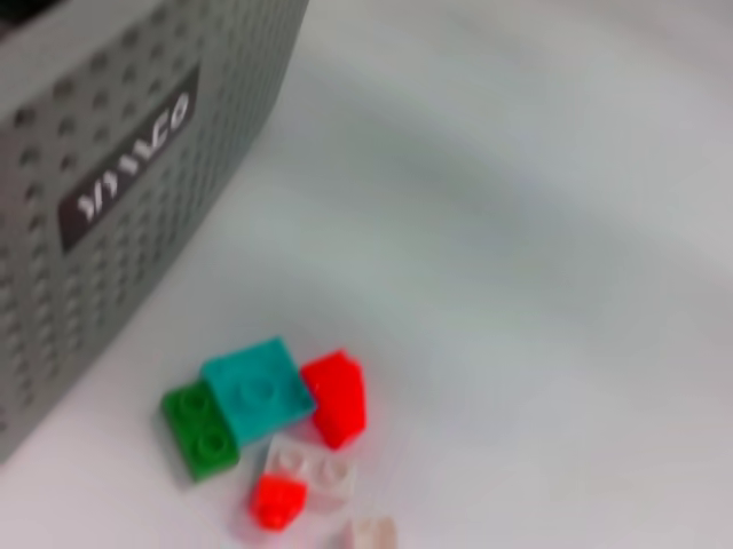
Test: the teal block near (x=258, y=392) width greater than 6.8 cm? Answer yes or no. no
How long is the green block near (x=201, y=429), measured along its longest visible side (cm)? 3.2 cm
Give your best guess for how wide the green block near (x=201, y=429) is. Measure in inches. 0.7 in
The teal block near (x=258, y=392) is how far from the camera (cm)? 24.3 cm
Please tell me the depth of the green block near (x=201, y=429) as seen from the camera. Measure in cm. 23.0 cm
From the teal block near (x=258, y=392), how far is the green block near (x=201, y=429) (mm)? 24 mm
